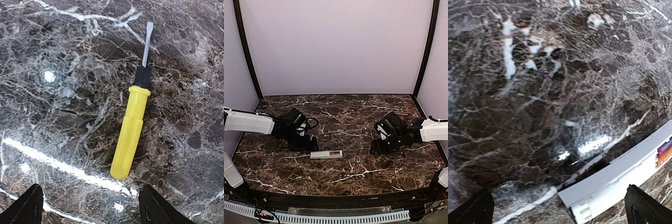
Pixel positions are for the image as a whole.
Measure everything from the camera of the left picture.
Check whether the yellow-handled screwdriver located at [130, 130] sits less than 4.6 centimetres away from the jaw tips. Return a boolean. False
